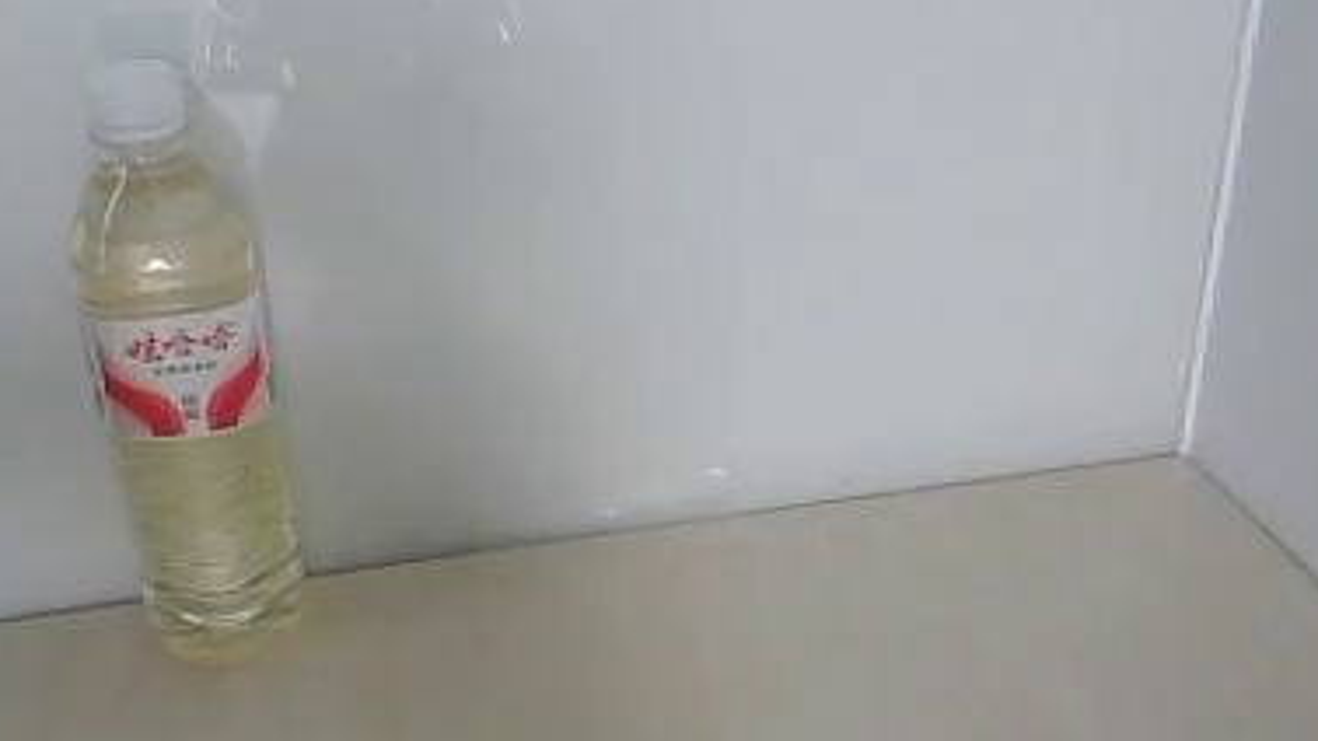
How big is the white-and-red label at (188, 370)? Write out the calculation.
Actual size: about 5.4 cm
Edge pixels: (100, 384), (266, 359)
Apparent size = sqrt((266 - 100)^2 + (384 - 359)^2) = 168 px
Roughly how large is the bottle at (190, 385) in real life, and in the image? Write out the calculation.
Actual size: about 20.7 cm
Edge pixels: (126, 64), (244, 653)
Apparent size = sqrt((244 - 126)^2 + (653 - 64)^2) = 601 px
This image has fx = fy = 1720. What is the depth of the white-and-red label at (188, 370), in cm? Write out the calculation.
Depth = focal length * actual size / apparent size = 1720 * 5.4 / 168 = 55.3 cm
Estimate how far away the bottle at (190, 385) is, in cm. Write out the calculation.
Depth = focal length * actual size / apparent size = 1720 * 20.7 / 601 = 59.2 cm
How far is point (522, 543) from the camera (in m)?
0.708
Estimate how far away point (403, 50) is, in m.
0.605
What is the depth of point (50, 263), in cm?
61.6
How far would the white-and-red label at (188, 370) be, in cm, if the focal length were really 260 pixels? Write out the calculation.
Depth = focal length * actual size / apparent size = 260 * 5.4 / 168 = 8.4 cm
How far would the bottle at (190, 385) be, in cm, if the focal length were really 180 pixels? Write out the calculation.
Depth = focal length * actual size / apparent size = 180 * 20.7 / 601 = 6.2 cm
